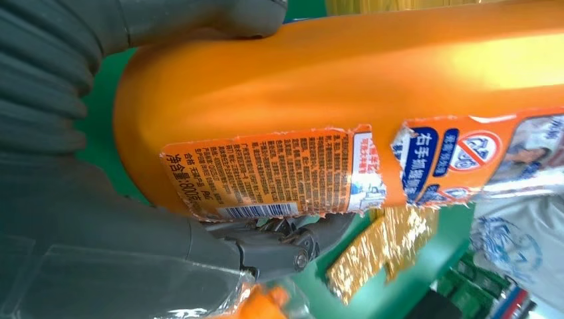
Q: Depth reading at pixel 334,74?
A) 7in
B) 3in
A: B)
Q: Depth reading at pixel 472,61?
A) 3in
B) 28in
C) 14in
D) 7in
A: A)
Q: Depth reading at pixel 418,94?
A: 3in
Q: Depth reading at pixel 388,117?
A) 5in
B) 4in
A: B)
